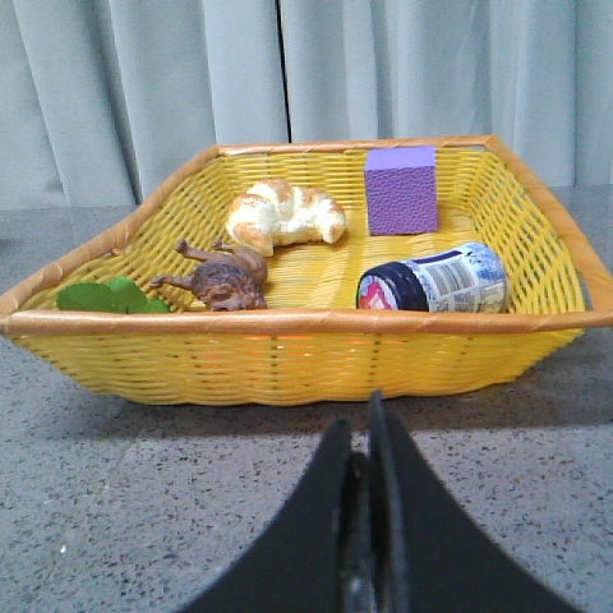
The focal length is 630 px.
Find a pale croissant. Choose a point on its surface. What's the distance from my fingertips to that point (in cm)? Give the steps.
Where the fingertips would meet: pixel (370, 464), depth ~ 11.7 cm
Pale croissant: pixel (282, 213), depth ~ 51.9 cm
Ahead = object depth - fingertip depth = 51.9 - 11.7 = 40.2 cm
Right of the fingertips ~ -6.2 cm
Down from the fingertips ~ -9.6 cm
Total distance = sqrt(ahead**2 + right**2 + down**2) = sqrt(40.2**2 + (-6.2)**2 + (-9.6)**2) = 41.8 cm
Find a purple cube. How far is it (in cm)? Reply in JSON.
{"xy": [402, 190], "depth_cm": 52.6}
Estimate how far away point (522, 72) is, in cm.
69.6
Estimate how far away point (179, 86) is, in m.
0.733
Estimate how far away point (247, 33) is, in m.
0.694
